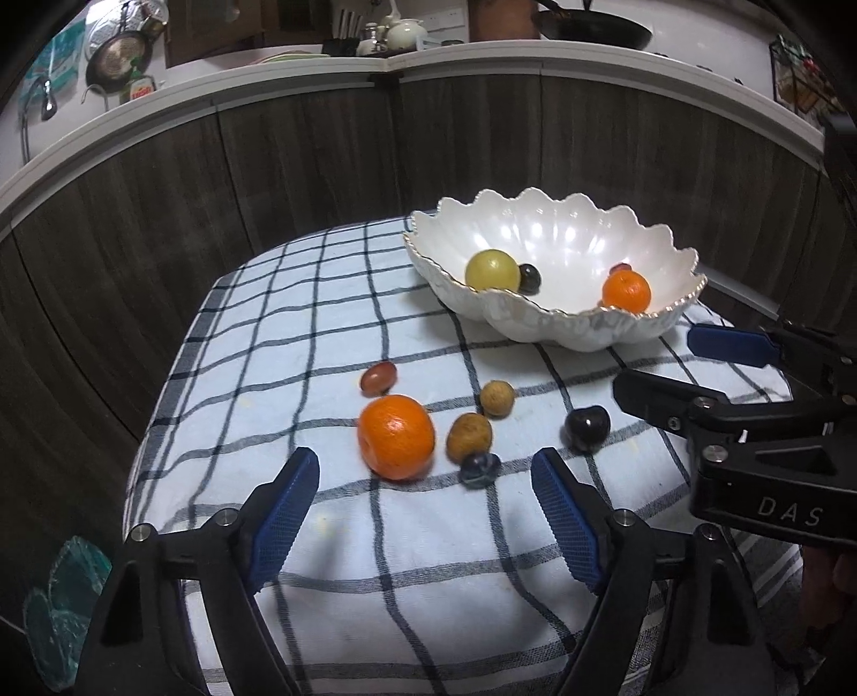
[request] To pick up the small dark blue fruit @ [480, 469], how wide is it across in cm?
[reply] 2.1 cm
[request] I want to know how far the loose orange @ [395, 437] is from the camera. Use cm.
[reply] 15.4 cm
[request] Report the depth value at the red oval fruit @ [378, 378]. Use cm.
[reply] 22.1 cm
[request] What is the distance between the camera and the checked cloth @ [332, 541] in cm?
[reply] 14.6 cm
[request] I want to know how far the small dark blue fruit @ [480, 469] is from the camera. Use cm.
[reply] 15.7 cm
